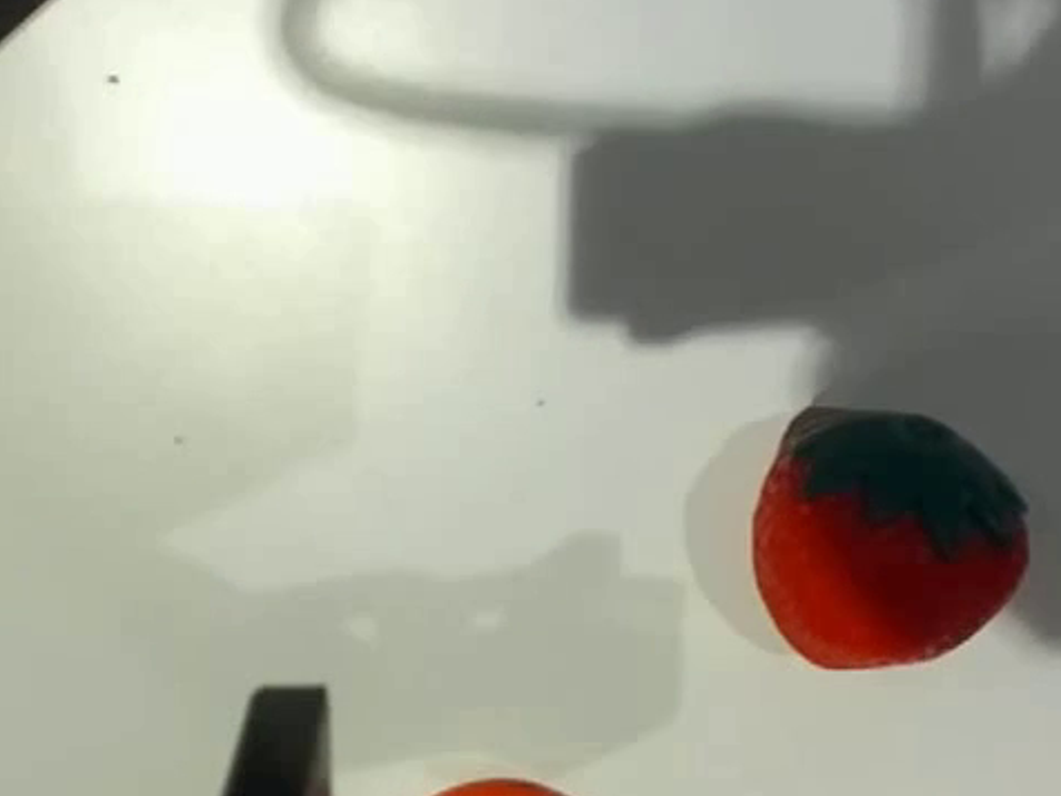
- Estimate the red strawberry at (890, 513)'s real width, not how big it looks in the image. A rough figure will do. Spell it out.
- forty-four millimetres
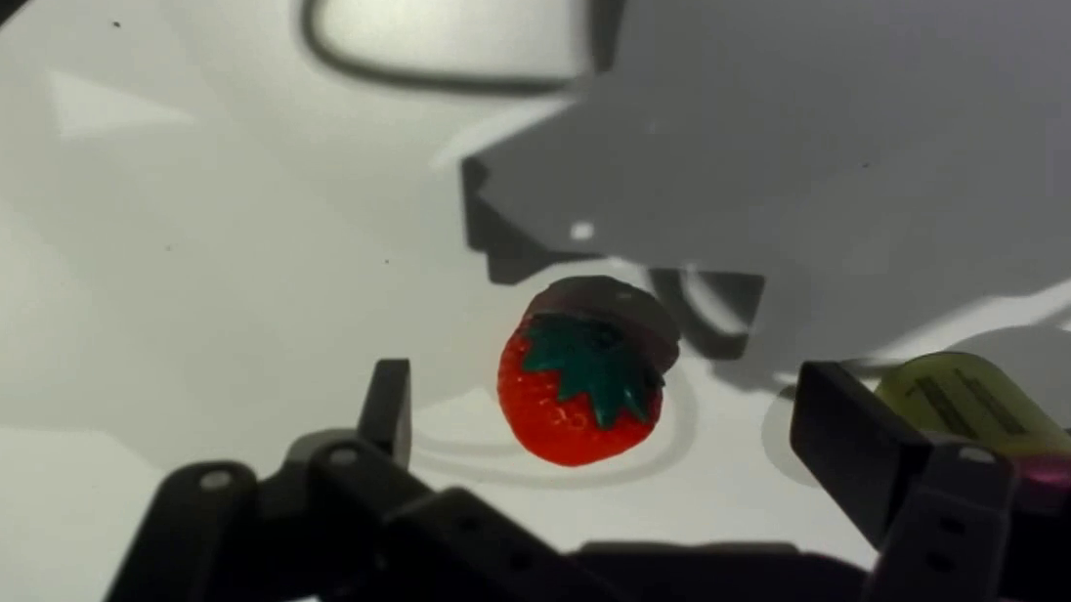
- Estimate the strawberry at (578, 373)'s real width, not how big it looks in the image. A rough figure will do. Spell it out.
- forty-four millimetres
